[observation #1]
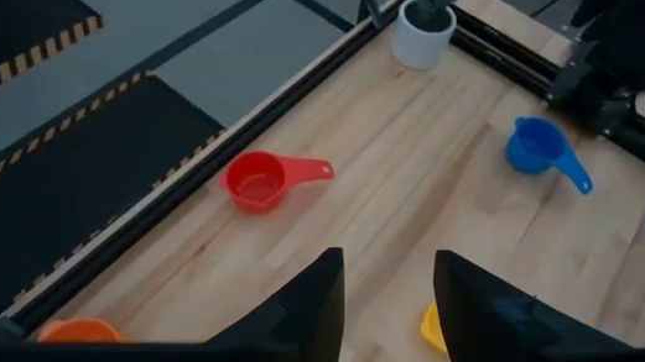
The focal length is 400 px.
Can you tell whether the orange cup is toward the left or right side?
left
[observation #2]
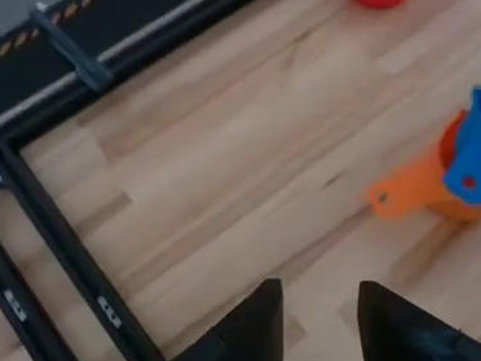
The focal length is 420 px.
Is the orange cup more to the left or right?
right
